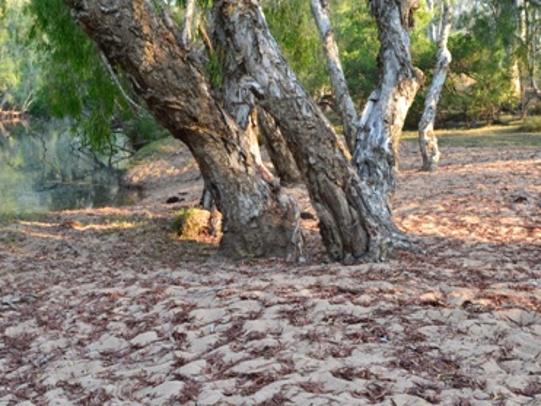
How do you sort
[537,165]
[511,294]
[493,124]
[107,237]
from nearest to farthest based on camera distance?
[511,294] → [107,237] → [537,165] → [493,124]

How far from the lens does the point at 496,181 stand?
10958 millimetres

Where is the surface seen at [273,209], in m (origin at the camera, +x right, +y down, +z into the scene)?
(0.02, 0.07, 7.18)

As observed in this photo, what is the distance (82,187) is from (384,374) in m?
16.6

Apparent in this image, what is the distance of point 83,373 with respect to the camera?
4.45 metres

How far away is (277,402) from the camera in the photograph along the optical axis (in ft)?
11.6

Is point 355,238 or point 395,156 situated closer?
point 355,238

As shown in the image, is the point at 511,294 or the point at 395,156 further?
the point at 395,156

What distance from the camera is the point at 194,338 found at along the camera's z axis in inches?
183

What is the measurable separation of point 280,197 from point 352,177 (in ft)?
2.71

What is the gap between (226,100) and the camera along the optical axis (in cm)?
771

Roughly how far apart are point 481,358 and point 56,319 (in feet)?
10.9

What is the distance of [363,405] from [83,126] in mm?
12605

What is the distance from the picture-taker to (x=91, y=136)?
45.8 feet

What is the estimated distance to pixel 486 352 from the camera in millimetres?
3979

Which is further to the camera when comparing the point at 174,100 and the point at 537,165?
the point at 537,165

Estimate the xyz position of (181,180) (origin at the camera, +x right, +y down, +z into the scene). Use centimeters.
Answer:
(-210, -53, 1685)

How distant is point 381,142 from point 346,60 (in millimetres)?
17023

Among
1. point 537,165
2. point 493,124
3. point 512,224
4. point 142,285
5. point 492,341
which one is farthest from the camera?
point 493,124

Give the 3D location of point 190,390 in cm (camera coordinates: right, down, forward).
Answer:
(-43, 101, 385)

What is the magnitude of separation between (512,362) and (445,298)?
1046 mm

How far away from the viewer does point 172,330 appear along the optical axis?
15.9 ft

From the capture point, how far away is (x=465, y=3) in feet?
157
